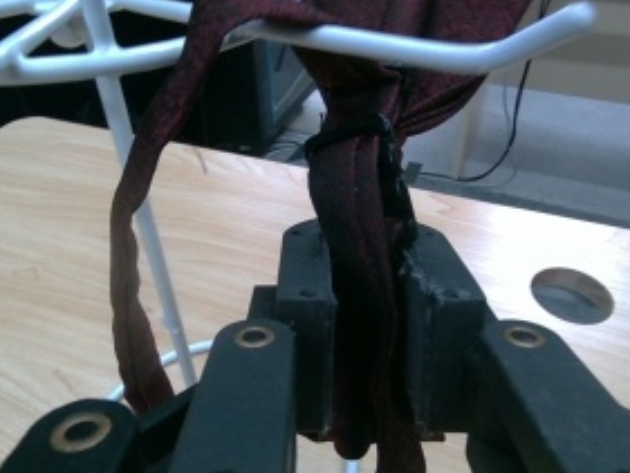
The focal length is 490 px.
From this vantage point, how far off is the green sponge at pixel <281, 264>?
There isn't a green sponge in this view.
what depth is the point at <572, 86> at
Seen from the camera, the point at <572, 86> lies at a depth of 127.1 cm.
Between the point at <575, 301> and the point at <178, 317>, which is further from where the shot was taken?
Of the point at <178, 317> and the point at <575, 301>, the more remote from the camera is the point at <575, 301>.
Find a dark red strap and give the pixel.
<357, 182>
